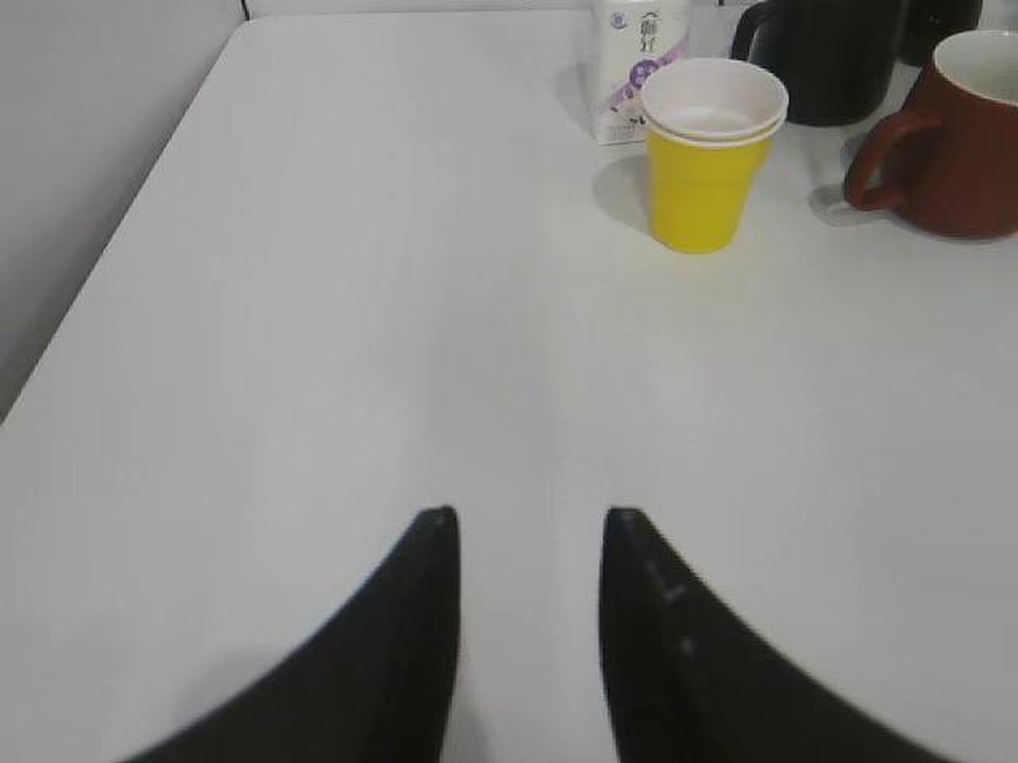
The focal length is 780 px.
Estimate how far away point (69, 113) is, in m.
0.460
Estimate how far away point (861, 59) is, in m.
0.486
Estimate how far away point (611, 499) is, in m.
0.330
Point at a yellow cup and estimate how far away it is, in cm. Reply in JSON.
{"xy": [716, 110], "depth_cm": 42.2}
